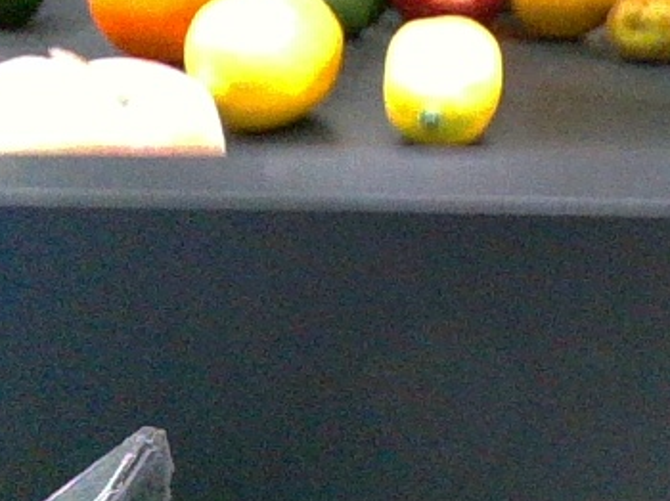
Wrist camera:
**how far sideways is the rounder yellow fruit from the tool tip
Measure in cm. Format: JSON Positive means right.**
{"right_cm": -8.8}

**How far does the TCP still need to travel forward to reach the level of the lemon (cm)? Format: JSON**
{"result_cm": 27.4}

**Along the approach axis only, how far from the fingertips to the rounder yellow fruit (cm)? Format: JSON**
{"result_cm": 28.9}

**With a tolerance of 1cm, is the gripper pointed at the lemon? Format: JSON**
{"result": false}

